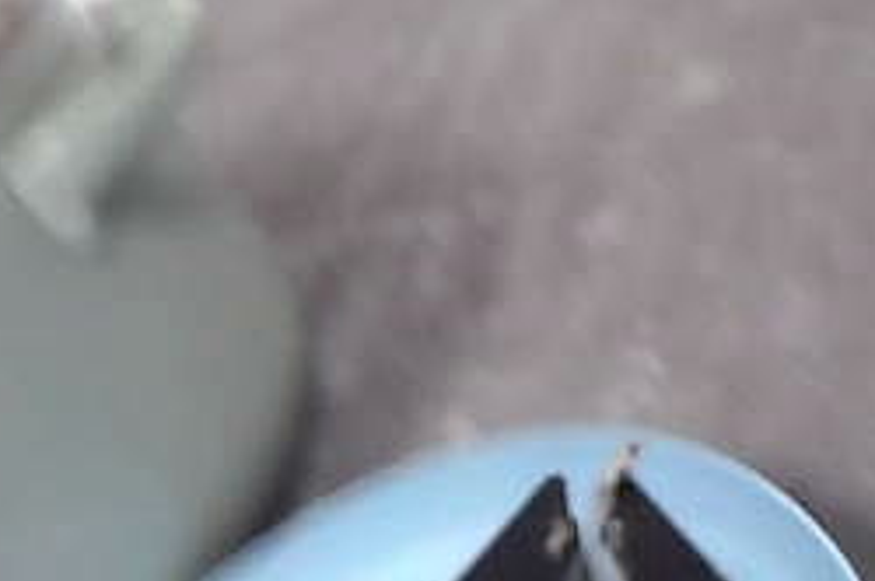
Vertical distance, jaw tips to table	136 millimetres
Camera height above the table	220 millimetres
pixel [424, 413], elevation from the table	0 millimetres
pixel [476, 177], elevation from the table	0 millimetres
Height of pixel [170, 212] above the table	86 millimetres
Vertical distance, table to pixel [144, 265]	83 millimetres
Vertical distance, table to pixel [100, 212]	101 millimetres
